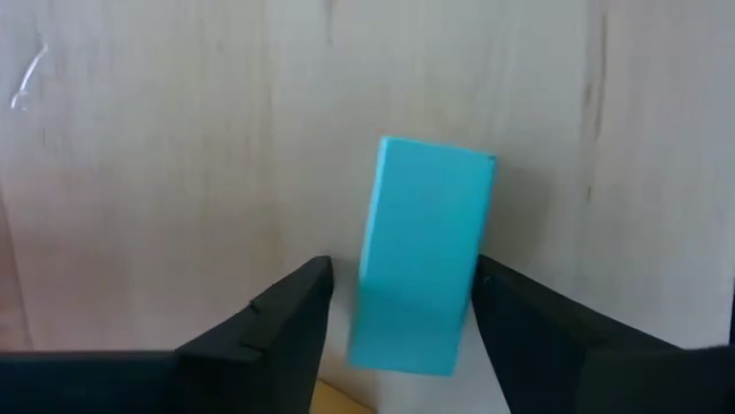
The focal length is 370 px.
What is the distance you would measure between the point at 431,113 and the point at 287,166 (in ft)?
0.139

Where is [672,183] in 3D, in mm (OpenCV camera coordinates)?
(89, -8, 108)

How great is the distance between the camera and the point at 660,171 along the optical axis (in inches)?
4.24

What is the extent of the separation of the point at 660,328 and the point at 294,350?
0.376 feet

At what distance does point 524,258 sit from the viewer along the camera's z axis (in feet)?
0.360

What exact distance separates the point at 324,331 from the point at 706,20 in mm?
134

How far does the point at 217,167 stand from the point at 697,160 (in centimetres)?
13.8

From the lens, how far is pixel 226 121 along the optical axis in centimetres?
10.1

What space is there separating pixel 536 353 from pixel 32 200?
0.133m

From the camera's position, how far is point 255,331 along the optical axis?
0.063 metres

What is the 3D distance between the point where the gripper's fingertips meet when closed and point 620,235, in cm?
6.6

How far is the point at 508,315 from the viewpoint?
8.2 centimetres

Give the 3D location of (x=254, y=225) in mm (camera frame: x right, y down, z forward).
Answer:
(-33, 4, 105)

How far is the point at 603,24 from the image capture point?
101 millimetres

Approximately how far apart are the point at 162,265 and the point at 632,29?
0.147 metres

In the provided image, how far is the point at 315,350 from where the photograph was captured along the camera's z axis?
3.39 inches

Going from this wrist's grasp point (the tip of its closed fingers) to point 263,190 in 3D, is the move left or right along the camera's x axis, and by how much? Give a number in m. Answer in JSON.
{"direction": "left", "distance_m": 0.040}

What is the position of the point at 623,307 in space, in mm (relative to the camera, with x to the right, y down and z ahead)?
(78, 30, 113)

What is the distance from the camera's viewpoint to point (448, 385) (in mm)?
114

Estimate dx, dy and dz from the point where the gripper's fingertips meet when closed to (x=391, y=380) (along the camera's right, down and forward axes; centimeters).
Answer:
(-0.4, 3.3, 0.4)

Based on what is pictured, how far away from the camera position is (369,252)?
89mm

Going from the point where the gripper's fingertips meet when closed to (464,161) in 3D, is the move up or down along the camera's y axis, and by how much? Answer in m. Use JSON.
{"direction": "up", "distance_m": 0.030}
